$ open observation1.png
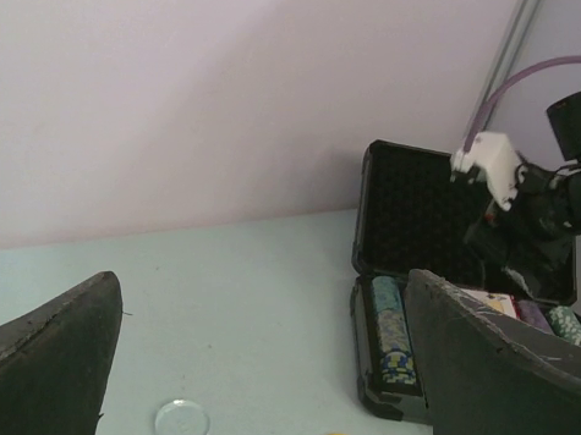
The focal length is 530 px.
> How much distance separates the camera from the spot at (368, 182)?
78.7 cm.
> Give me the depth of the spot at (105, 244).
76.1 cm.
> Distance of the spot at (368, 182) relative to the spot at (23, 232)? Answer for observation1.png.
50.1 cm.
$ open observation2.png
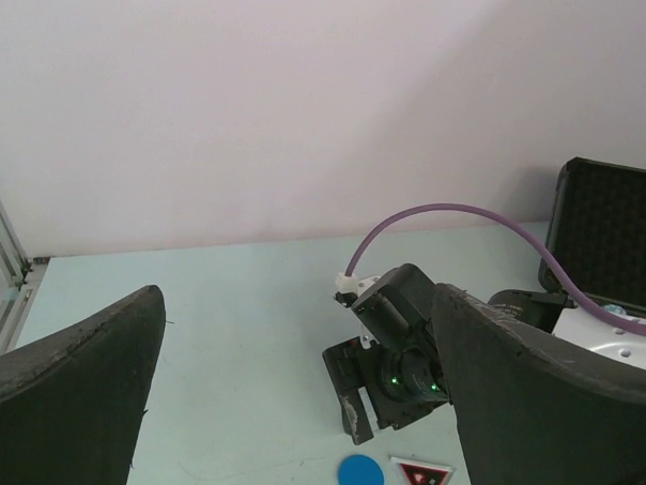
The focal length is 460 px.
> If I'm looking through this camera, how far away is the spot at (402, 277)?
38.3 cm.
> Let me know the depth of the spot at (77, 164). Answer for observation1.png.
70.2 cm.
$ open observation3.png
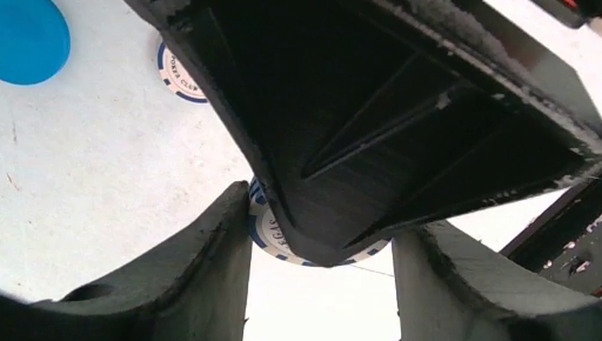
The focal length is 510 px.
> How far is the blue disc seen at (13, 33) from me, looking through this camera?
24.2 cm.
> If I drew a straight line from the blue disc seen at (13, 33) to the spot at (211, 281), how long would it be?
21.4 cm.
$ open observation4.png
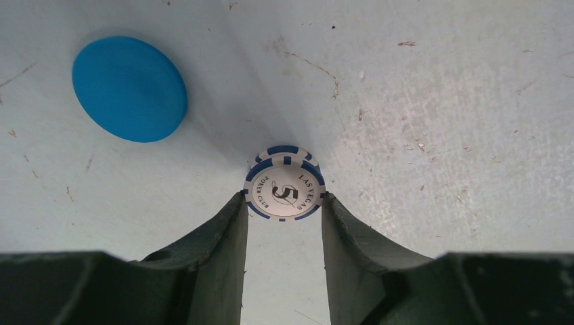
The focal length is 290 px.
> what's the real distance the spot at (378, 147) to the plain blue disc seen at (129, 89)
12.6 cm.
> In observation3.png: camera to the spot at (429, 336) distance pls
8.8 cm.
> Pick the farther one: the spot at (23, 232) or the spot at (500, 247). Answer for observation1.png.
The spot at (23, 232).
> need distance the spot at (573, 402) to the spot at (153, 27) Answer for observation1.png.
66.6 cm.
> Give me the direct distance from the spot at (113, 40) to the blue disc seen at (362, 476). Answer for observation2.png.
60.2 cm.
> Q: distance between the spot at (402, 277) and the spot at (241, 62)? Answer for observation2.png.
39.9 cm.
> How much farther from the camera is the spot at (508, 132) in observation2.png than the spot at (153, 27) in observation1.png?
11.8 cm.
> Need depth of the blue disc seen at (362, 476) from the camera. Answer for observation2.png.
50.5 cm.
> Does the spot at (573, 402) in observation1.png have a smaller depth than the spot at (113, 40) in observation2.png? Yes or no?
Yes.
